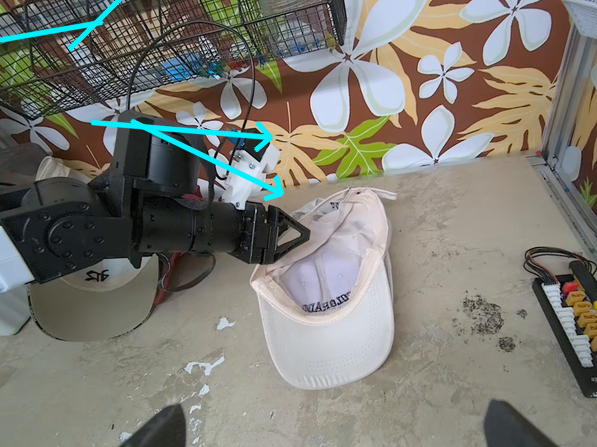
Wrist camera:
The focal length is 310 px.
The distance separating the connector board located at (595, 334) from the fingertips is 0.385 m.
